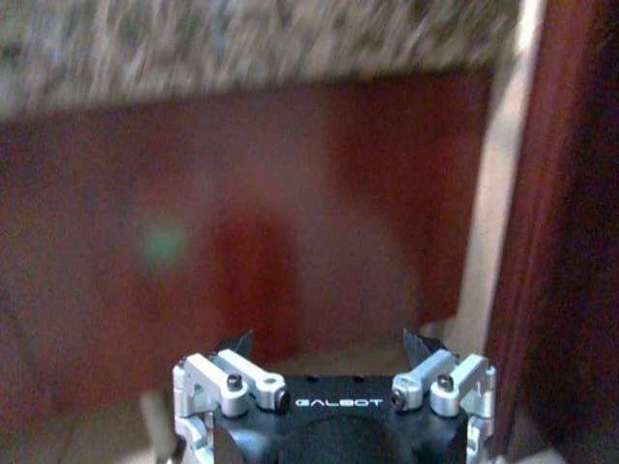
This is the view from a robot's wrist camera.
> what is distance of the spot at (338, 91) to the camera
Estimated at 41.7 cm.
